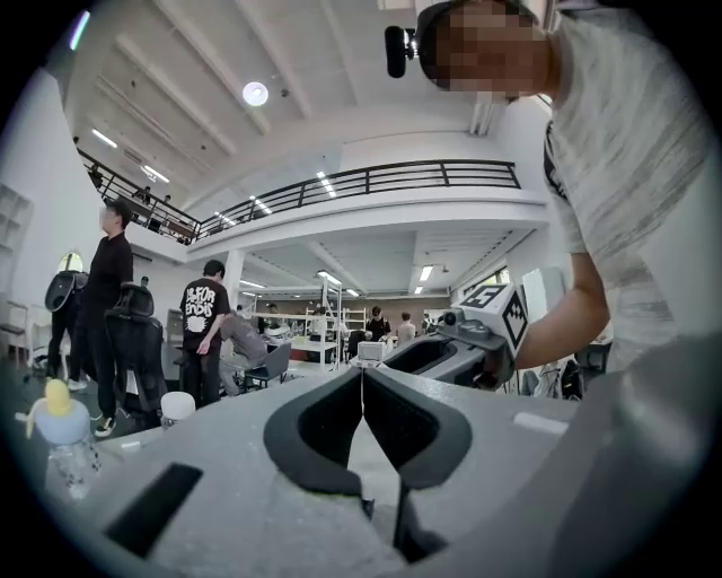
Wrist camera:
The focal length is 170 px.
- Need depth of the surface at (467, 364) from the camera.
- about 14 cm
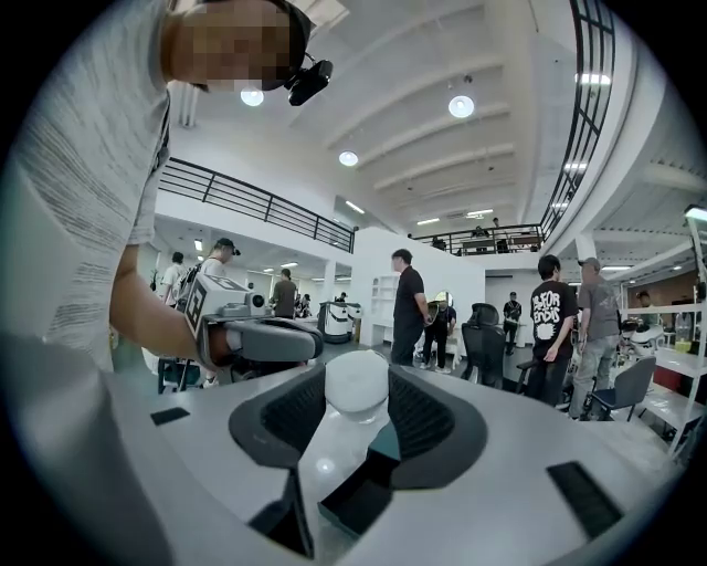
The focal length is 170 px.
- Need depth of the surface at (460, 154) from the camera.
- about 424 cm
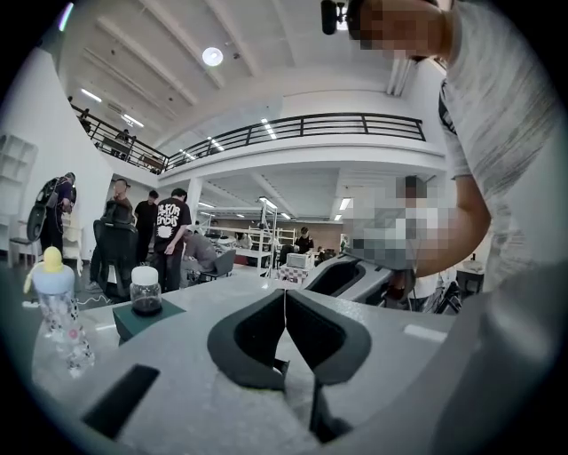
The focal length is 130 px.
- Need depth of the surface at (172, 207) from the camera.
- about 132 cm
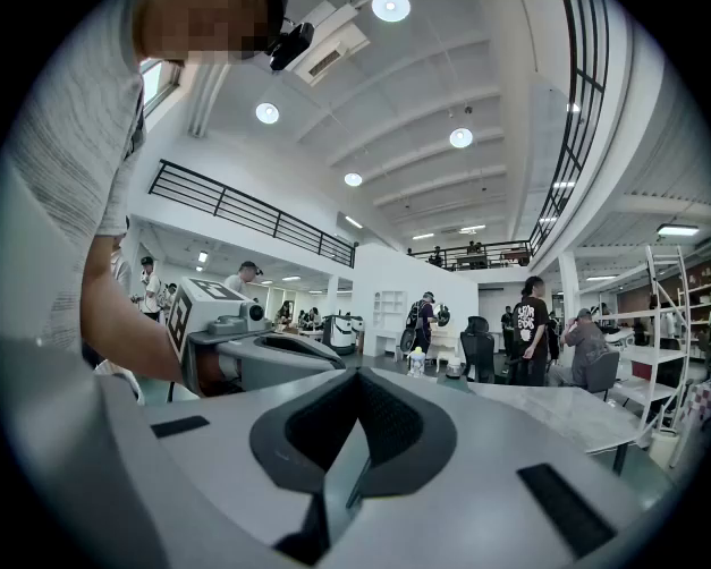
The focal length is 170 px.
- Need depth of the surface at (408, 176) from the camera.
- about 565 cm
